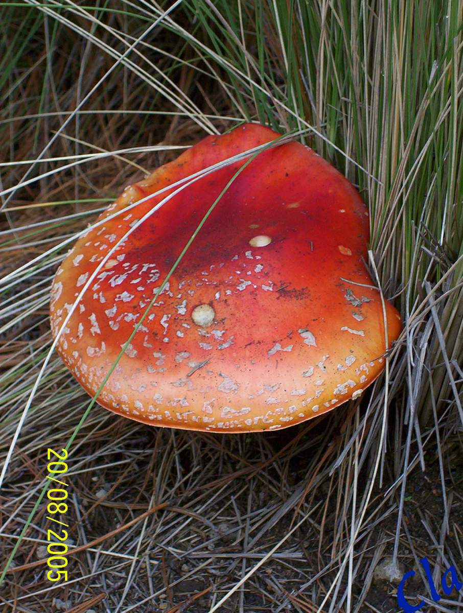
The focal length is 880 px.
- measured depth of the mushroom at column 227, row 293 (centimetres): 44
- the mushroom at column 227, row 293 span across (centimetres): 16
